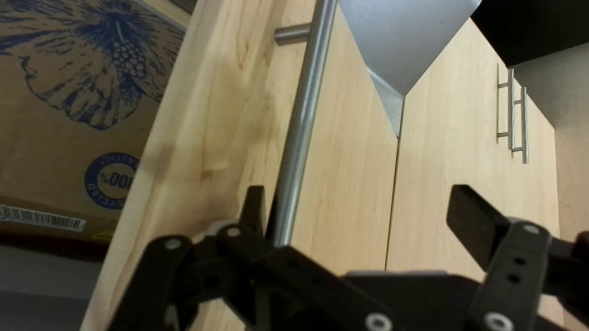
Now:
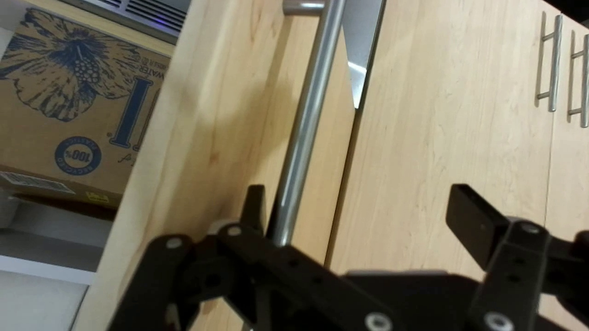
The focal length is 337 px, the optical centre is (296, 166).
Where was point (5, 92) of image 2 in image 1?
[7, 76]
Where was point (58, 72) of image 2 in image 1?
[89, 56]
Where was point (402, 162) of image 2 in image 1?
[426, 192]
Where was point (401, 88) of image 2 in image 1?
[422, 119]
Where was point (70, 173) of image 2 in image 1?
[105, 206]
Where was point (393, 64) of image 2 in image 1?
[417, 95]
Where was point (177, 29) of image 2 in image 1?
hidden
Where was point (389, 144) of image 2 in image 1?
[417, 173]
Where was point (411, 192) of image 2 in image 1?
[433, 221]
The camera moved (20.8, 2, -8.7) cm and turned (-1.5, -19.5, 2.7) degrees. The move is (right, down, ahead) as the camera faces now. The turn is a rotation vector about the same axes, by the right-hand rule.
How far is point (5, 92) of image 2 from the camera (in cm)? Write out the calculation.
Match in image 1: (7, 76)
Lens distortion: small
Without the rotation = (7, 76) rotated by (1.5, 19.5, -2.7) degrees = (162, 93)
Parallax in x = 162 - 5 = 157 px
Pixels from centre = 162 - 296 = -134 px
Depth = (focal length * move right - pixels from centre * move ahead) / parallax = (337 * 20.8 - (-134) * (-8.7)) / 157 = (7009.6 - 1165.8) / 157 = 5843.8 / 157 = 37.2 cm
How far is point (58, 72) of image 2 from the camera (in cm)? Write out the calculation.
Match in image 1: (89, 56)
Lens distortion: small
Without the rotation = (89, 56) rotated by (1.5, 19.5, -2.7) degrees = (219, 67)
Parallax in x = 219 - 58 = 161 px
Pixels from centre = 219 - 296 = -77 px
Depth = (focal length * move right - pixels from centre * move ahead) / parallax = (337 * 20.8 - (-77) * (-8.7)) / 161 = (7009.6 - 669.9) / 161 = 6339.7 / 161 = 39.4 cm
